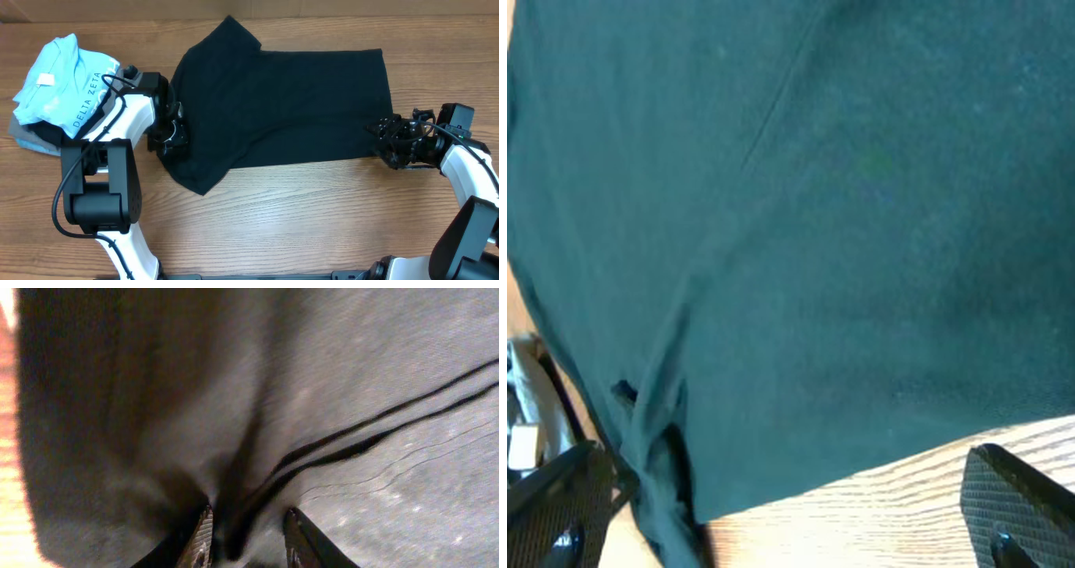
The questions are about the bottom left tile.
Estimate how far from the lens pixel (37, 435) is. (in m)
Approximately 0.068 m
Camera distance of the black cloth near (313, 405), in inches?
Approximately 3.1 in
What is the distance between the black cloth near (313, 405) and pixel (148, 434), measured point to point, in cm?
Approximately 5.0 cm
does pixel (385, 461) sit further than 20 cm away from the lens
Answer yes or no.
No
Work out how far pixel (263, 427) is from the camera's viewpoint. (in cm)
Approximately 7.8 cm
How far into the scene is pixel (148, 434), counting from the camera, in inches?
Approximately 2.9 in
